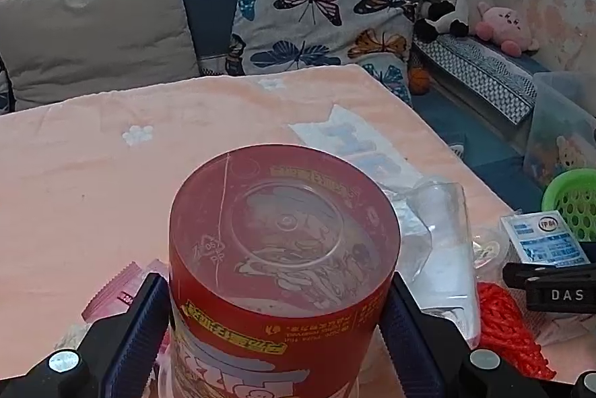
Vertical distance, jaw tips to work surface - 140 mm
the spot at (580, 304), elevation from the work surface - 85 mm
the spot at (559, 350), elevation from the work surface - 0 mm
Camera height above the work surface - 245 mm
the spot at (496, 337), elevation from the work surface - 40 mm
